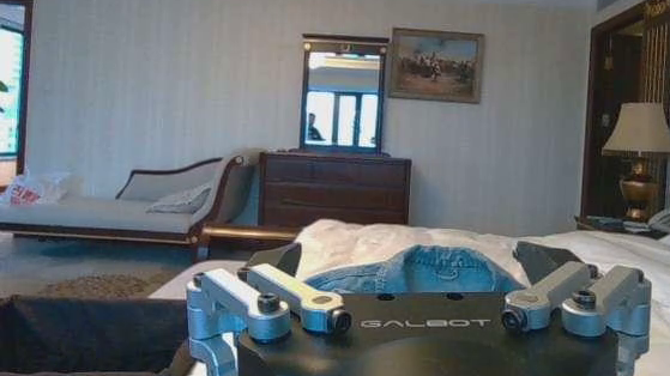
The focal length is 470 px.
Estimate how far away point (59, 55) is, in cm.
397.4
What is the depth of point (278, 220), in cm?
357.5
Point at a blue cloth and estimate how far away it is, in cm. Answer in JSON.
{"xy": [422, 268], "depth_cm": 80.3}
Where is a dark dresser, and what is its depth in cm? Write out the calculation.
Pixel: (307, 186)
Edges: (260, 189), (409, 189)
Span in pixels = 409 - 260 = 149 px
Actual span ≈ 112.7 cm
Distance = focal length * actual span / span in pixels = 470 * 112.7 / 149 = 355.5 cm
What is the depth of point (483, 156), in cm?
410.8
